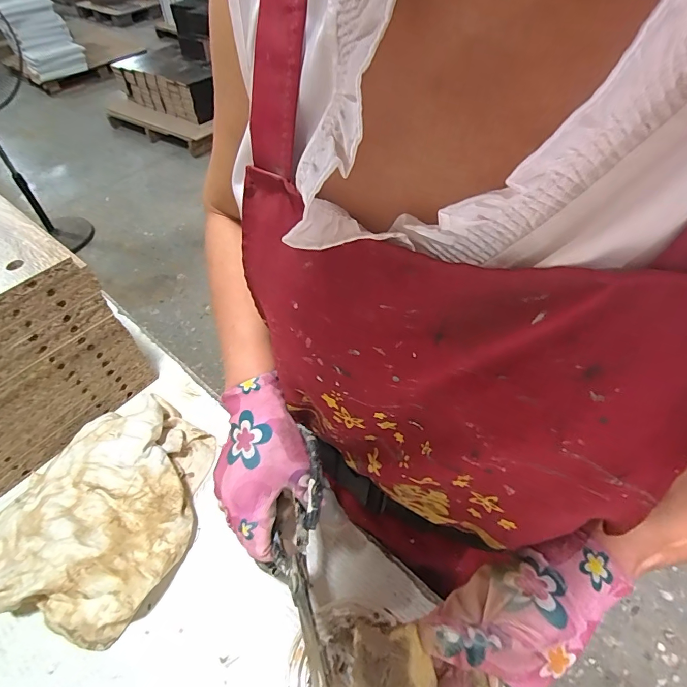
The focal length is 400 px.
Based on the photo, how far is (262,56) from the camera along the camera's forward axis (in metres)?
0.187

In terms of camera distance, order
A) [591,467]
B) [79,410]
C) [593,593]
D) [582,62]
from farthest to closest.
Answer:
[79,410], [593,593], [591,467], [582,62]

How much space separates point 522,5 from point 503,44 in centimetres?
1.0

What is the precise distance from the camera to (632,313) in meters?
0.149

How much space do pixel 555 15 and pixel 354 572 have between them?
40.0 centimetres

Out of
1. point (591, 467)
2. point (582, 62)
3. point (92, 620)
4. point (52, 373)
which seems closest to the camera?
point (582, 62)

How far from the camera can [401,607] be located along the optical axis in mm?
355

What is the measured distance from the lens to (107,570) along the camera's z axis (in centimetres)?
33.1

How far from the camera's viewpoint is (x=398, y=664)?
0.230 m

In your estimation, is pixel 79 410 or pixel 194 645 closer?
pixel 194 645

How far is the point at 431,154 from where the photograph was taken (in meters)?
0.159

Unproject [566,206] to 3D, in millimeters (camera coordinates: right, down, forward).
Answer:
(77, -48, 142)

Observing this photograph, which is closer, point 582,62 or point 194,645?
point 582,62

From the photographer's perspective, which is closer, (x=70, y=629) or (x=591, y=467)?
(x=591, y=467)

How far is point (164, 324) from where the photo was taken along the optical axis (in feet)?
5.946

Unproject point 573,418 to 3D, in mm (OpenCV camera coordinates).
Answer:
(99, 32, 178)

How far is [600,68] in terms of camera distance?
0.122 metres

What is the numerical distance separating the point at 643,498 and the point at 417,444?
110mm

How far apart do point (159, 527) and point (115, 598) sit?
0.196 feet

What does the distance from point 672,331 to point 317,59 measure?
0.577ft

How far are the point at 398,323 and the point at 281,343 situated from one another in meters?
0.109

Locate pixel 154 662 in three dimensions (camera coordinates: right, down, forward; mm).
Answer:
(-157, 264, 332)

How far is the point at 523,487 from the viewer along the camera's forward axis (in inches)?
8.72
